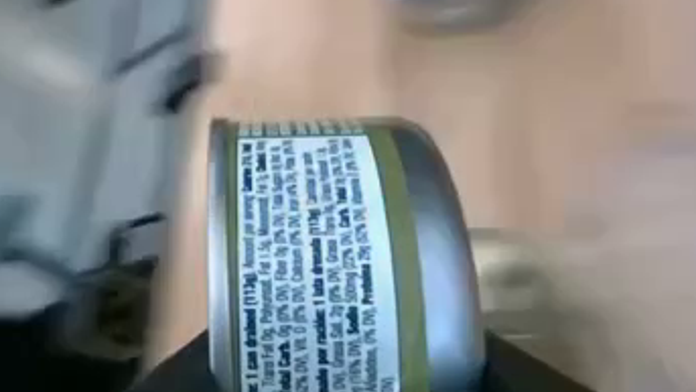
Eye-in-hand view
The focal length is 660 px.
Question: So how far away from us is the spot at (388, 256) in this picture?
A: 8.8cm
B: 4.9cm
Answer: A

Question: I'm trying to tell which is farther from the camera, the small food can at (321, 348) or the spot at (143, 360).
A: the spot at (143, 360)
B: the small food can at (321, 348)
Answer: A

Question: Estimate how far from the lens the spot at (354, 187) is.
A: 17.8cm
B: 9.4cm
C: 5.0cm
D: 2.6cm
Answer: B

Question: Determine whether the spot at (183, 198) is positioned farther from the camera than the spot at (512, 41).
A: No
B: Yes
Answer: B

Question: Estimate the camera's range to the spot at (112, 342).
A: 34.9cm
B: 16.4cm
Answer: A

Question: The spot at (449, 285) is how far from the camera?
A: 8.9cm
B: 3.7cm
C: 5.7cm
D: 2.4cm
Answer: A

